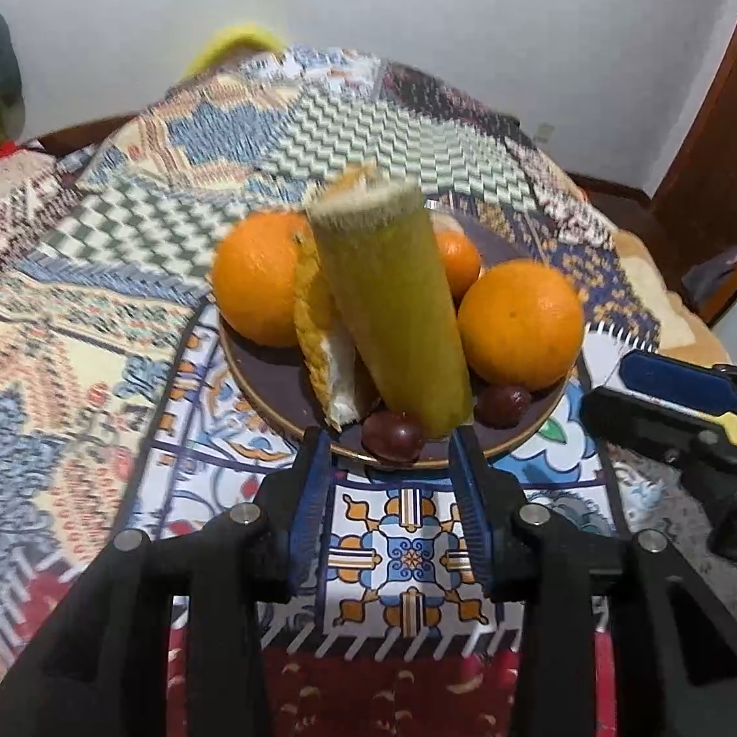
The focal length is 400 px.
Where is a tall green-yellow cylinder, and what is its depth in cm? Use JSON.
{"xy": [375, 235], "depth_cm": 10.8}
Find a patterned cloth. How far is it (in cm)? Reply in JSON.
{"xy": [62, 400], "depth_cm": 14.3}
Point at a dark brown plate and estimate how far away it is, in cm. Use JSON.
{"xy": [273, 376], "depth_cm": 17.7}
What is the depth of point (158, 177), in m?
0.28
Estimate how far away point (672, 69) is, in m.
1.27
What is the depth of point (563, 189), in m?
0.42
